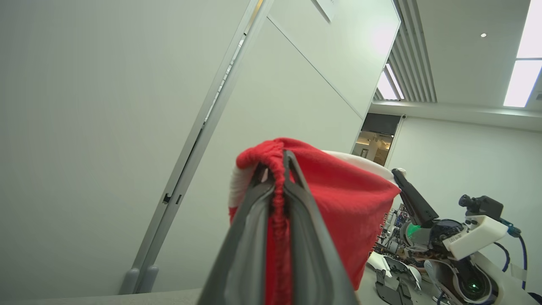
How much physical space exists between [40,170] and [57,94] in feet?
0.535

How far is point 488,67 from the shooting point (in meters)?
2.171

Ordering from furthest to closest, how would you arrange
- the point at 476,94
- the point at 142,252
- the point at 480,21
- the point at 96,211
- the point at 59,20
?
the point at 476,94 → the point at 480,21 → the point at 142,252 → the point at 96,211 → the point at 59,20

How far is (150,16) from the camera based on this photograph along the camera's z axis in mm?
474

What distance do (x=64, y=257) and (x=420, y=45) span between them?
3233mm

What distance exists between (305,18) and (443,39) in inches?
91.37

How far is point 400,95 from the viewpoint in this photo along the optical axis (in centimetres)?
318.3

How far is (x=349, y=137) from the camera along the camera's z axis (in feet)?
3.652

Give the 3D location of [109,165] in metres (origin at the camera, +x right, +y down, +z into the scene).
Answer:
(-0.399, 0.046, 0.504)

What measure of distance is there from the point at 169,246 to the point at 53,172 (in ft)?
1.291

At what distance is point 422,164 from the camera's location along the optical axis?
10.539ft

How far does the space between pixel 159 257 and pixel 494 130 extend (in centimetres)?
421.5

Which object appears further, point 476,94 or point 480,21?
point 476,94

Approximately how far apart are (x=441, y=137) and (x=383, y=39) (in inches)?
117.19

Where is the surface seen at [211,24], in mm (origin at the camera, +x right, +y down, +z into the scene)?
(-165, -349, 579)

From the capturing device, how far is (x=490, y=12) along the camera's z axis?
5.534ft

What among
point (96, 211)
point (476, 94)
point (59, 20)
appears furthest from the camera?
point (476, 94)

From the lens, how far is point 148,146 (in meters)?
0.559

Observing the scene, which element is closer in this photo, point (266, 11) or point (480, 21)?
point (266, 11)

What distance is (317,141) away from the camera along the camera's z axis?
96.6 cm

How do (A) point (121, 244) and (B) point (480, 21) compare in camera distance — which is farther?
(B) point (480, 21)

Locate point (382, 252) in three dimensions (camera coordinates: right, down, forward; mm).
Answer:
(1350, 1261, 2427)

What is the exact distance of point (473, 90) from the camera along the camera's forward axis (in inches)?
100.14
